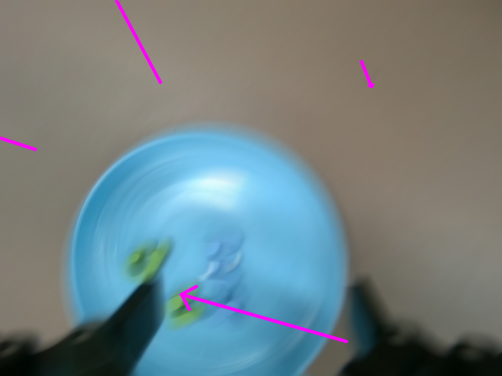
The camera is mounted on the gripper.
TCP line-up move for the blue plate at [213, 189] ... 3.7 cm to the left, then 4.3 cm up
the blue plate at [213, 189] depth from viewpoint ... 25.5 cm
